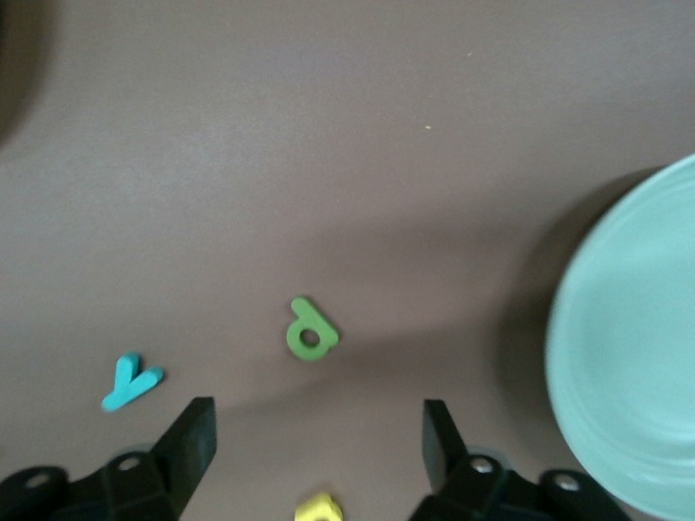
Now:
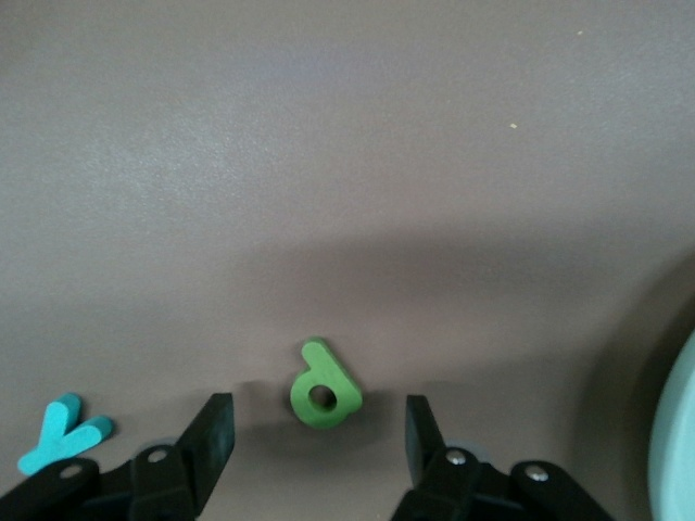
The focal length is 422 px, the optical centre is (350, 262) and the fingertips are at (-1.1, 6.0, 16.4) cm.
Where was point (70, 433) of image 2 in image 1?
[134, 380]
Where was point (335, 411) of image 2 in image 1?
[319, 347]
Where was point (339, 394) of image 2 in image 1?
[321, 334]
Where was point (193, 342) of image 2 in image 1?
[213, 306]
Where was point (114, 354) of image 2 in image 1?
[158, 321]
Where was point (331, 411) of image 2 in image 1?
[316, 347]
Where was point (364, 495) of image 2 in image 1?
[345, 408]
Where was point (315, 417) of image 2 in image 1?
[304, 352]
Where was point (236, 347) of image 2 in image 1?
[244, 307]
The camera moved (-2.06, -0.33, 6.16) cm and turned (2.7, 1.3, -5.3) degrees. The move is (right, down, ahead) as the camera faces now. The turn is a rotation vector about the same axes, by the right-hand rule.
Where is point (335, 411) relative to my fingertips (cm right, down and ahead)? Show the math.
Same point in image 1: (319, 347)
Lens distortion: small
Without the rotation = (319, 347) rotated by (-2.7, -1.3, 5.3) degrees = (300, 364)
Shift in y = 364 - 411 = -47 px
Pixels from centre = 364 - 262 = 102 px
Depth = (focal length × move down - pixels from centre × move ahead) / shift = (422 × (-0.33) - 102 × 6.16) / (-47) = (-139.26 - 628.32) / (-47) = -767.58 / (-47) = 16.3 cm
Right of the camera = (x - centre x) × depth / focal length = (335 - 350) × 16.3 / 422 = -0.6 cm
Down from the camera = (y - centre y) × depth / focal length = (411 - 262) × 16.3 / 422 = 5.8 cm
Offset = (right, down, depth) - fingertips = (-0.6, 5.8, 16.3) - (-1.1, 6.0, 16.4) = (0.5, -0.2, -0.1) cm
Would closing now pinch that exact spot? yes
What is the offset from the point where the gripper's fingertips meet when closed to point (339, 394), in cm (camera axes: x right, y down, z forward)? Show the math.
Same point in image 1: (321, 334)
Lens distortion: small
Without the rotation = (321, 334) rotated by (-2.7, -1.3, 5.3) degrees = (304, 351)
Shift in y = 351 - 394 = -43 px
Pixels from centre = 351 - 262 = 89 px
Depth = (focal length × move down - pixels from centre × move ahead) / shift = (422 × (-0.33) - 89 × 6.16) / (-43) = (-139.26 - 548.24) / (-43) = -687.5 / (-43) = 16.0 cm
Right of the camera = (x - centre x) × depth / focal length = (339 - 350) × 16.0 / 422 = -0.4 cm
Down from the camera = (y - centre y) × depth / focal length = (394 - 262) × 16.0 / 422 = 5.0 cm
Offset = (right, down, depth) - fingertips = (-0.4, 5.0, 16.0) - (-1.1, 6.0, 16.4) = (0.7, -1.0, -0.4) cm
Would closing now pinch that exact spot? yes
